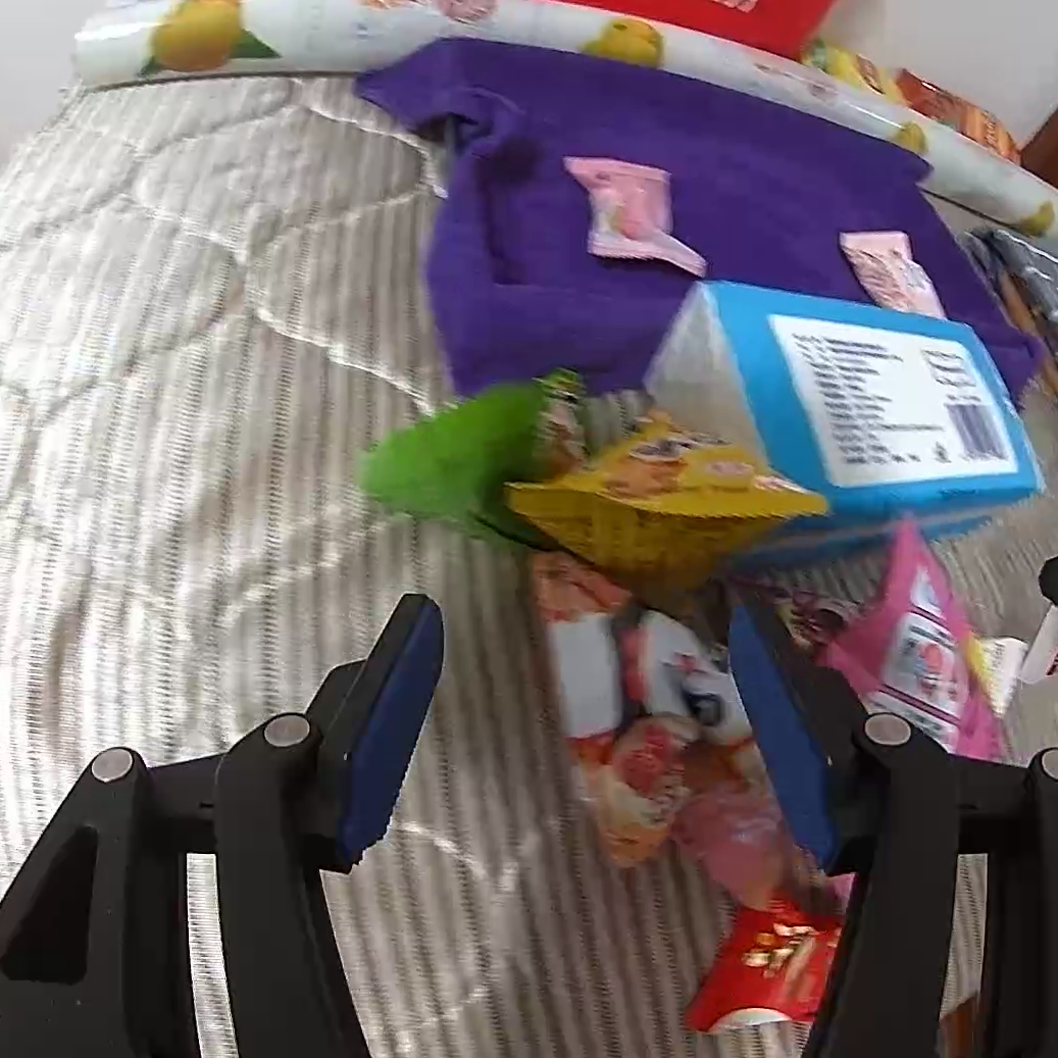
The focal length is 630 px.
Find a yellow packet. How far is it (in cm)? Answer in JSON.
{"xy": [661, 506], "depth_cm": 14.1}
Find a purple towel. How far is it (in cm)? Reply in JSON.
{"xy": [769, 184], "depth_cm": 35.8}
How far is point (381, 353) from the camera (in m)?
0.217
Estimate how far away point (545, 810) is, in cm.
15.7
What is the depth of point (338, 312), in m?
0.220
